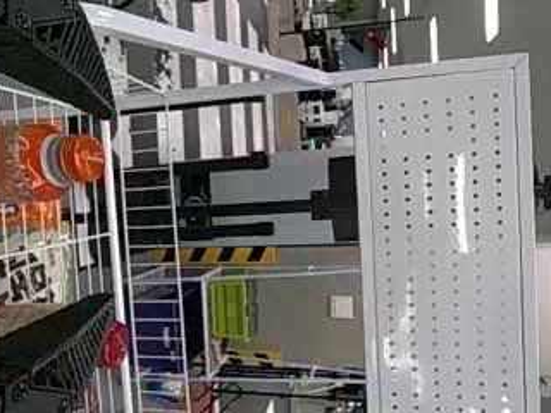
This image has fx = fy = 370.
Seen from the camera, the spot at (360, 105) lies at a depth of 45 cm.
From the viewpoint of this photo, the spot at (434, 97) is 43 cm away.
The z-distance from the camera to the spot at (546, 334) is 194 cm.
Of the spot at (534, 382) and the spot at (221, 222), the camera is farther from the spot at (221, 222).
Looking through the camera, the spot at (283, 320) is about 221 cm away.
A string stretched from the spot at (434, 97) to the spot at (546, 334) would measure 207 cm.
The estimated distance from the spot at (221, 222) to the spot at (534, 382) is 191 cm.
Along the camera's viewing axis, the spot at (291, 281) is 218 cm out.
